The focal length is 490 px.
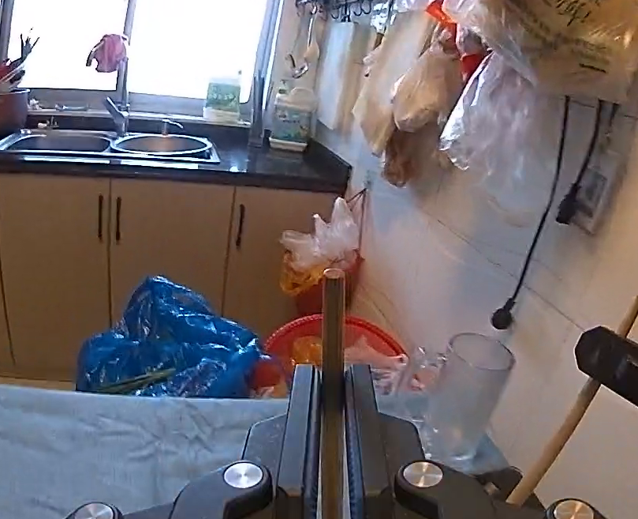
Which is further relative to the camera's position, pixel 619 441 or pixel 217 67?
pixel 217 67

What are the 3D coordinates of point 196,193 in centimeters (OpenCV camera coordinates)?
(-35.6, -19.2, 137.5)

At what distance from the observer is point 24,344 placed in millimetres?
1390

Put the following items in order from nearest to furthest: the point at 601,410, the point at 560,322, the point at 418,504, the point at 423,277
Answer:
the point at 418,504 < the point at 601,410 < the point at 560,322 < the point at 423,277

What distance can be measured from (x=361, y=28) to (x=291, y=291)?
82.4 cm

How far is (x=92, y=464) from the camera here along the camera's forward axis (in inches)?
17.31

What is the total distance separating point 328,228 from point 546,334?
693 millimetres

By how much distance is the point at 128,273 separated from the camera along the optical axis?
1401 millimetres

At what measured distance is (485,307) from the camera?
2.706 feet

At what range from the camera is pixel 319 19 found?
1.653 m

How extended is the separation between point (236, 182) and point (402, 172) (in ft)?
1.777

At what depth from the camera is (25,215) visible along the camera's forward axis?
1.239 meters

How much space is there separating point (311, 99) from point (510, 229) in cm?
116.1

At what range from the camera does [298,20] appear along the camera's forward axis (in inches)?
66.87

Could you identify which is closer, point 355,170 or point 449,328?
point 449,328

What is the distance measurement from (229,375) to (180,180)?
0.775 meters

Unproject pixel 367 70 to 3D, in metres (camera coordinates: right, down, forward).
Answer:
(0.128, -0.510, 1.242)

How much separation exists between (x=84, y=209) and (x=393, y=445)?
55.08 inches

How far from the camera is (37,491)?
0.382m

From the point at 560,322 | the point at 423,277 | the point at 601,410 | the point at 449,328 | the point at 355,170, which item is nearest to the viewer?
the point at 601,410

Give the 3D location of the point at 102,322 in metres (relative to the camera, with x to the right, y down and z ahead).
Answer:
(-0.693, 0.202, 1.434)

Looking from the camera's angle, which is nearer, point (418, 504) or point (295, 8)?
point (418, 504)

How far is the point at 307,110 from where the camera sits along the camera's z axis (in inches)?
68.89
